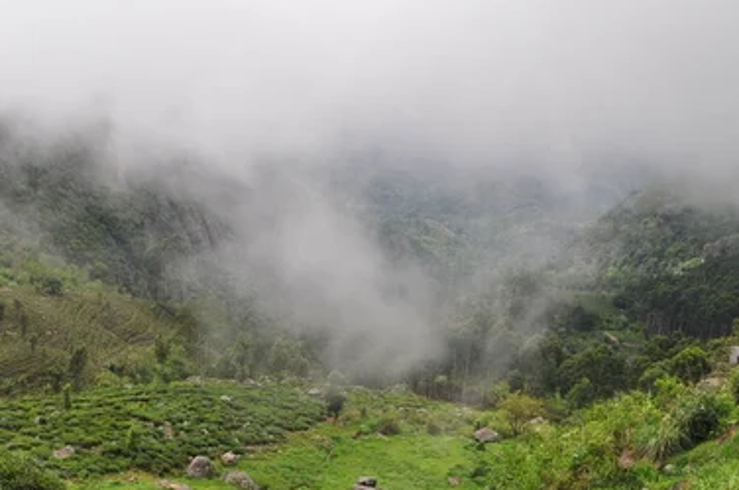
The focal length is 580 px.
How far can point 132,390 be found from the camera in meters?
74.4

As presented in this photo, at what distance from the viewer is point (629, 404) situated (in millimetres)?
29615

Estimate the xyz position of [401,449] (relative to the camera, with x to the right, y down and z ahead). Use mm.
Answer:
(3087, 22399, 64598)

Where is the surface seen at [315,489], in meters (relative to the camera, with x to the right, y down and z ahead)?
(-4.95, 21.01, 49.93)

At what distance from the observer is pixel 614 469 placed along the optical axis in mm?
25601

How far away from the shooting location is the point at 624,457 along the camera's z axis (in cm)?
2722

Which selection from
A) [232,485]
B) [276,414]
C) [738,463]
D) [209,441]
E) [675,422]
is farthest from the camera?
[276,414]

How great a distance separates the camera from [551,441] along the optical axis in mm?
30385

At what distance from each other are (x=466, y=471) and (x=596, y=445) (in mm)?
33180

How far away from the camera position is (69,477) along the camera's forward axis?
3934 cm

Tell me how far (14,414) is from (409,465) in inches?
1620

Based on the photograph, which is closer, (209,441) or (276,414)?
(209,441)

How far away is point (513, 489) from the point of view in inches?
1170

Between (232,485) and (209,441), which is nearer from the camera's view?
(232,485)

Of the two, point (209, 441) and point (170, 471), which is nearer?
point (170, 471)

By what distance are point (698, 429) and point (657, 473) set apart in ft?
10.3

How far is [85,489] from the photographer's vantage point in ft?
111

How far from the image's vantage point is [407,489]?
1982 inches

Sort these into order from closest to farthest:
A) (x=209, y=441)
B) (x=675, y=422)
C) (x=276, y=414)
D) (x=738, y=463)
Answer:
(x=738, y=463)
(x=675, y=422)
(x=209, y=441)
(x=276, y=414)

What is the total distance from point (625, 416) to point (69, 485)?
105 ft

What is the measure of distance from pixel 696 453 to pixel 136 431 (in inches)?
1737

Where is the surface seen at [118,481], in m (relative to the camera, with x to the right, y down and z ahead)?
(-18.75, 17.59, 41.29)

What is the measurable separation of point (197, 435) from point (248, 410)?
1633cm
